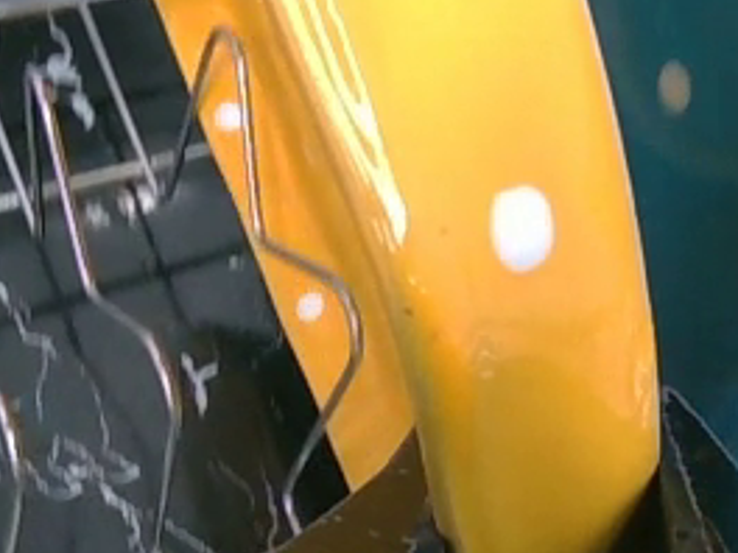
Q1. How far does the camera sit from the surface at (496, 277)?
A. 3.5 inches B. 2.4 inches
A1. A. 3.5 inches

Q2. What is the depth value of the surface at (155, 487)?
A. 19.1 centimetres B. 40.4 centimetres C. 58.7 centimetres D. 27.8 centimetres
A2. D. 27.8 centimetres

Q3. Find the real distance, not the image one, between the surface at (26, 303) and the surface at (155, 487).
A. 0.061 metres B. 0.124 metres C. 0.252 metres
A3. A. 0.061 metres

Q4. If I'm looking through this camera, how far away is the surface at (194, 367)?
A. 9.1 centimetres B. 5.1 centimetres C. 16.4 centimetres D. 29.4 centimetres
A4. D. 29.4 centimetres

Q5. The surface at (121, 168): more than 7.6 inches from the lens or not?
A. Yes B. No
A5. A. Yes

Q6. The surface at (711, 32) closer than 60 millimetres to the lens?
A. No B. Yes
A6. A. No

